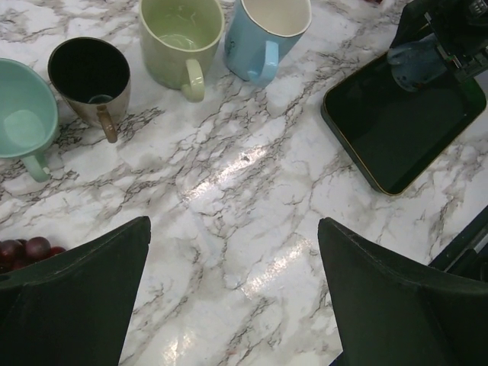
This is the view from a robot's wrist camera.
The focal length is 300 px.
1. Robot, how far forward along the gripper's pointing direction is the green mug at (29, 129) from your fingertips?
Close to 167 millimeters.
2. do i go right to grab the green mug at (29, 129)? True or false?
false
